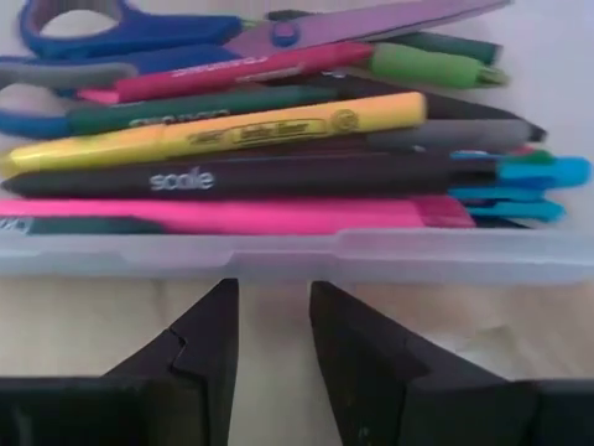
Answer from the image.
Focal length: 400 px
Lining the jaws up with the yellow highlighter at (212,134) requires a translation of 0.02 m to the left and 0.04 m up.
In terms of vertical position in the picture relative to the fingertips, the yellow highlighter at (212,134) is further up.
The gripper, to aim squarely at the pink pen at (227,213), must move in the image up.
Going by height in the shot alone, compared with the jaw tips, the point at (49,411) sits lower.
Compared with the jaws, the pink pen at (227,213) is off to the left.
